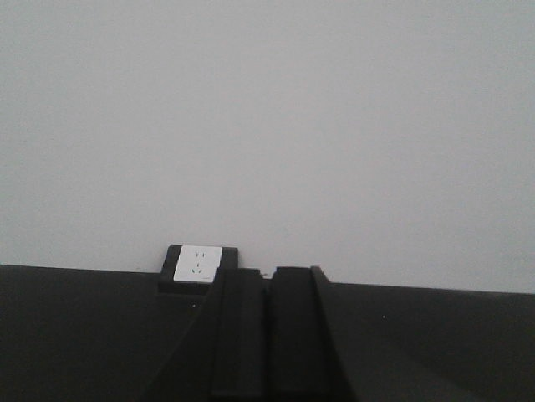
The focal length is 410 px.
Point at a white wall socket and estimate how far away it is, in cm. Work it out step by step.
Position in the image: (197, 263)
Opposite edges: (177, 263), (219, 265)
Size in the image = √((219 - 177)² + (265 - 263)²) = 42 px
Actual size ≈ 8.4 cm
Depth = focal length × actual size / size in the image = 410 × 8.4 / 42 = 82.0 cm
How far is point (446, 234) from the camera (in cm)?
83.4
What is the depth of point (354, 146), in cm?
80.5
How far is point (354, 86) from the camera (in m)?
0.783
